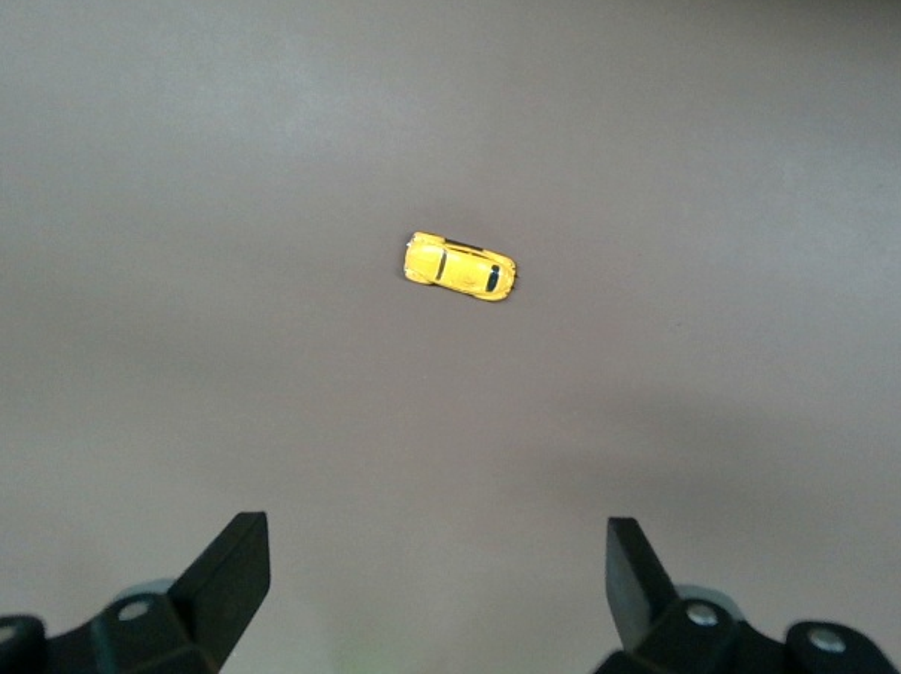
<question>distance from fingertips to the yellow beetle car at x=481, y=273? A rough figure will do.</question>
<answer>39 centimetres</answer>
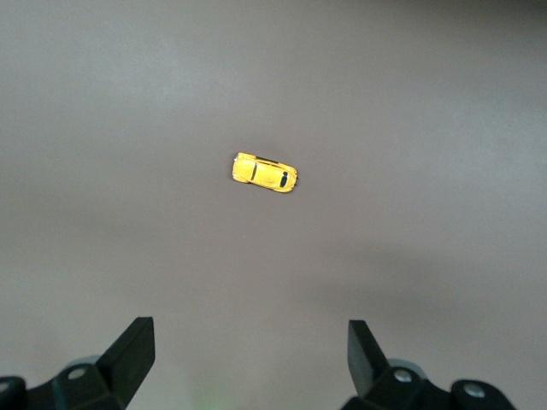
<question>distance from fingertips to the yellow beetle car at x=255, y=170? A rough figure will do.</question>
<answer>39 centimetres</answer>
